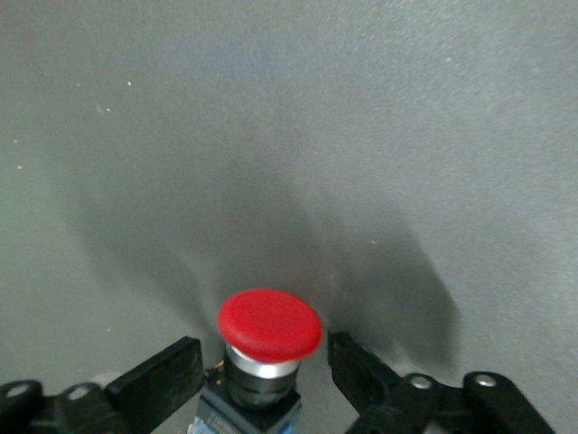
<question>What does the red-capped button measure across? Tell me briefly.</question>
<answer>3.8 cm</answer>
